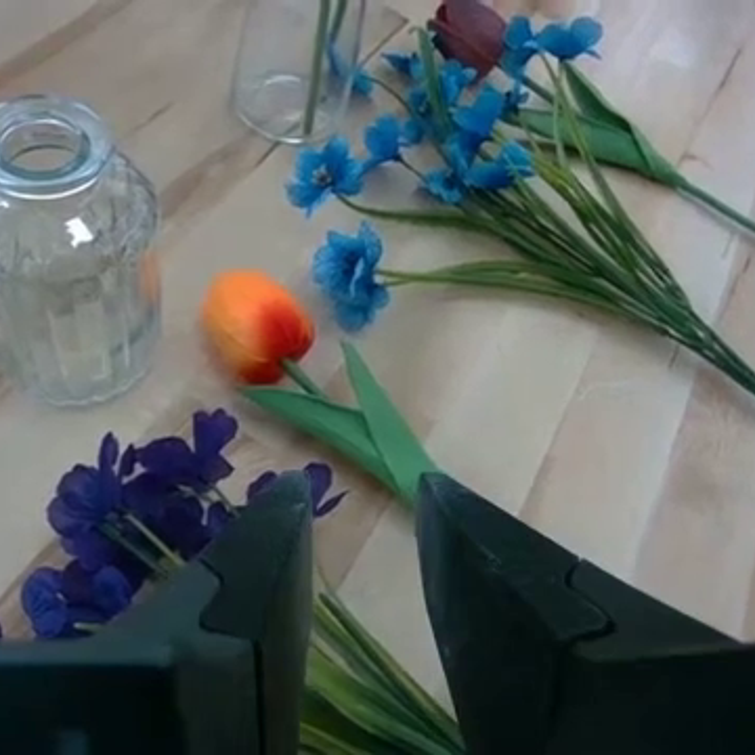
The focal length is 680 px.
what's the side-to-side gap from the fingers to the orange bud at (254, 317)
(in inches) left by 1.1
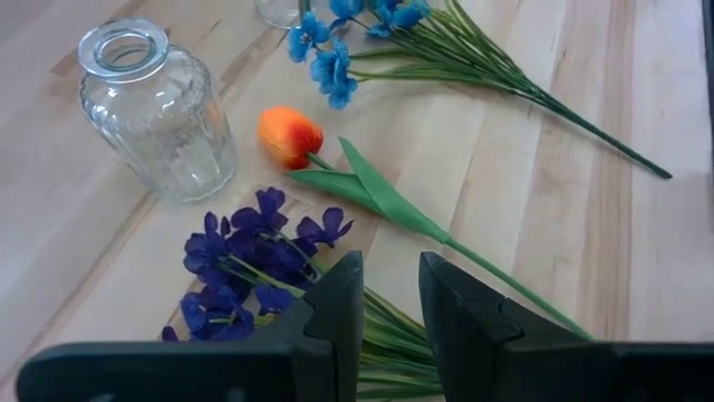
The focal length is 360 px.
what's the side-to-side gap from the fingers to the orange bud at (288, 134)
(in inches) left by 2.2
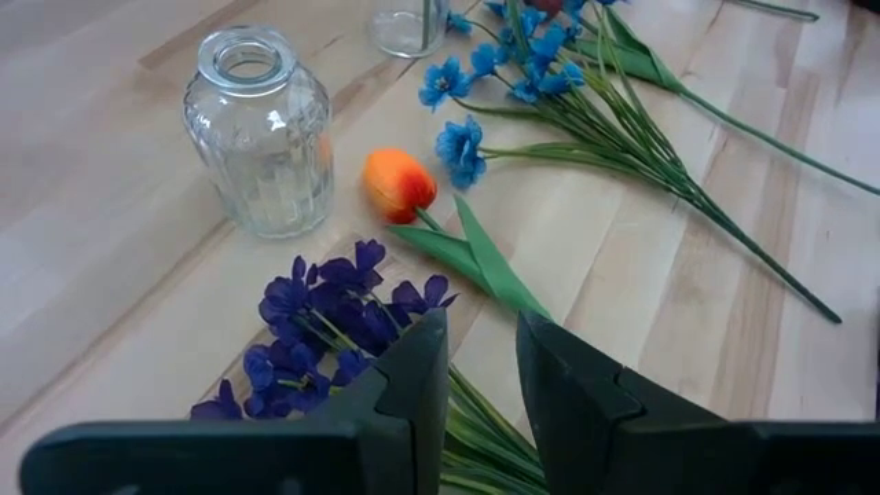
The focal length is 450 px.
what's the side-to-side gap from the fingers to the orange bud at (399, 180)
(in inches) left by 1.4
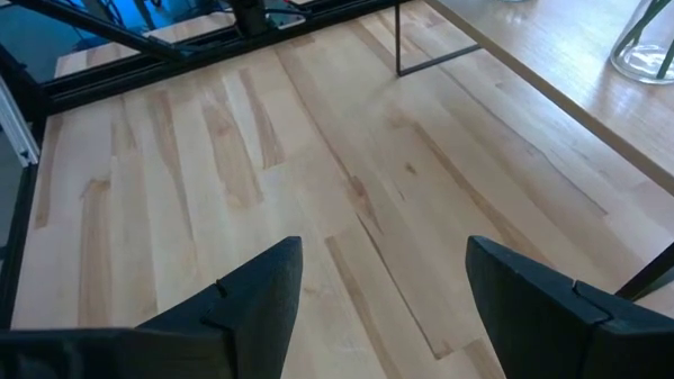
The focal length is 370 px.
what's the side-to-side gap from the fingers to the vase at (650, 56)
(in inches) right by 8.2
